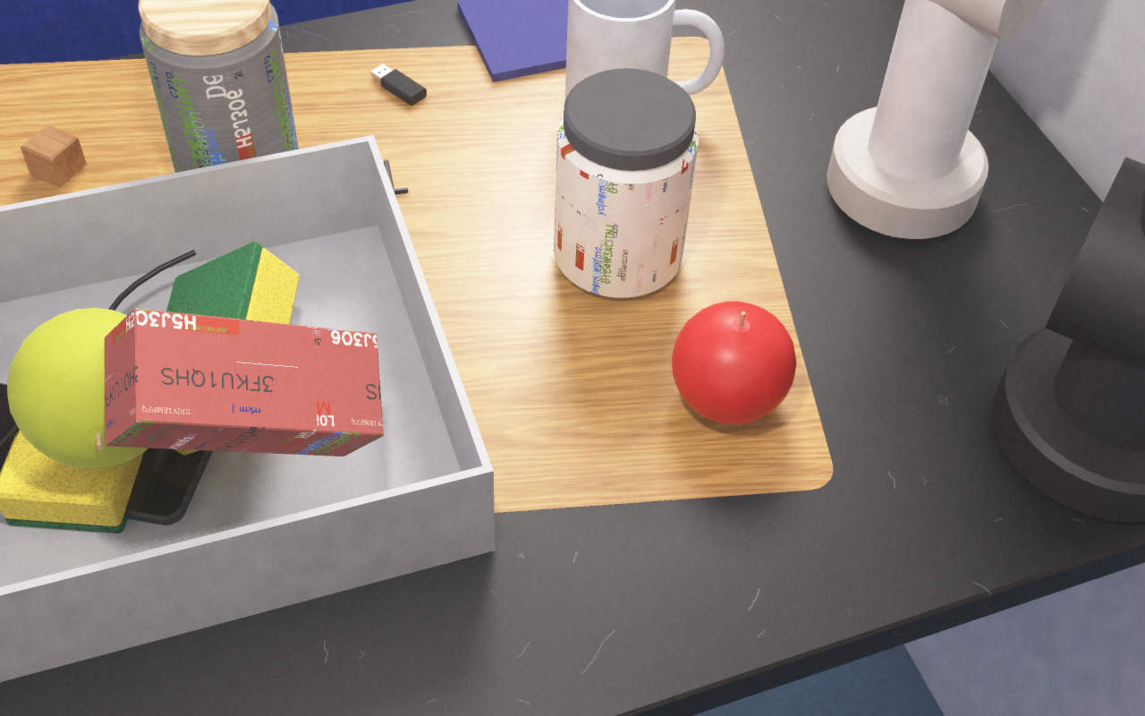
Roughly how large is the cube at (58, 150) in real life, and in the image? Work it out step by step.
Physical size ≈ 3.9 cm
Opposite edges: (32, 174), (74, 137)
Size in the image = √((74 - 32)² + (174 - 137)²) = 56 px
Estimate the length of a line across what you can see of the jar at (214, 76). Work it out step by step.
Physical size ≈ 7.7 cm
Opposite edges: (153, 87), (284, 65)
Size in the image = √((284 - 153)² + (87 - 65)²) = 133 px
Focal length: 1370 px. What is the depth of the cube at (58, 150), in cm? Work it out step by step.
Depth = focal length · physical size / size in the image = 1370 · 3.9 / 56 = 95.4 cm
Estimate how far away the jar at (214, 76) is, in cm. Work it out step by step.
Depth = focal length · physical size / size in the image = 1370 · 7.7 / 133 = 79.3 cm
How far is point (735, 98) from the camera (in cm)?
98.5
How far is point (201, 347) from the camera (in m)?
0.642
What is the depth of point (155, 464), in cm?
75.3
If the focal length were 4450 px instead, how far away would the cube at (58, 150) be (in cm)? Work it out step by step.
Depth = focal length · physical size / size in the image = 4450 · 3.9 / 56 = 309.9 cm
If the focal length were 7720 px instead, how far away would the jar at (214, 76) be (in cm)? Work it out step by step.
Depth = focal length · physical size / size in the image = 7720 · 7.7 / 133 = 446.9 cm
